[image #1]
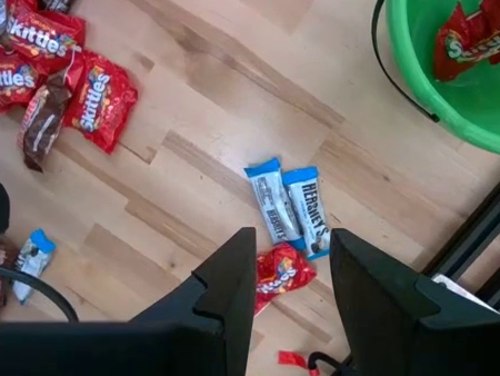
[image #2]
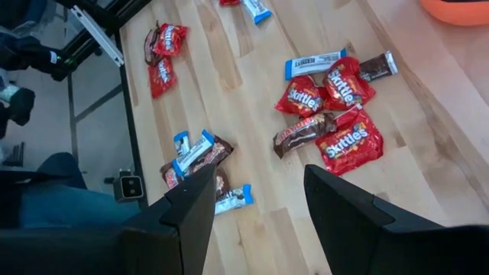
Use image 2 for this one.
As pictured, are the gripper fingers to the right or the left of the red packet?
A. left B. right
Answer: A. left
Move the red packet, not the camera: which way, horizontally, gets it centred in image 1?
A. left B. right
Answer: A. left
